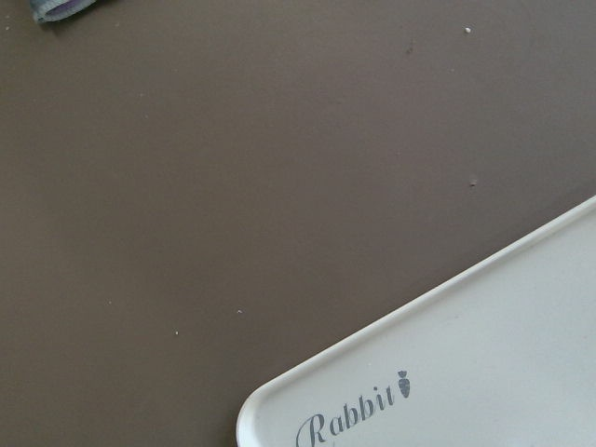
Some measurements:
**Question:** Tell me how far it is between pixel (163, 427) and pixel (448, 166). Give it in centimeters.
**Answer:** Around 26 cm.

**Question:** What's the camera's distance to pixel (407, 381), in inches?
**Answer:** Around 11 in.

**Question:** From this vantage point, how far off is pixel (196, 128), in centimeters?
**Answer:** Around 30 cm.

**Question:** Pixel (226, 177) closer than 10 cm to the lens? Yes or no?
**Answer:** No.

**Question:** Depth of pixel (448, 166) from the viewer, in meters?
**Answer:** Around 0.28 m.

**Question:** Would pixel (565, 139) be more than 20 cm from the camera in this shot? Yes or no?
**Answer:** Yes.

